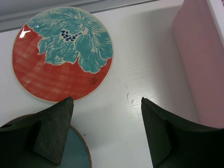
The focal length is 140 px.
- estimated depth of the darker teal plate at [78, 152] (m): 0.266
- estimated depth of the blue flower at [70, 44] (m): 0.310
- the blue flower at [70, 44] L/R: left
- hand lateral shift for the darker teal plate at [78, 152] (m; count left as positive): 0.061
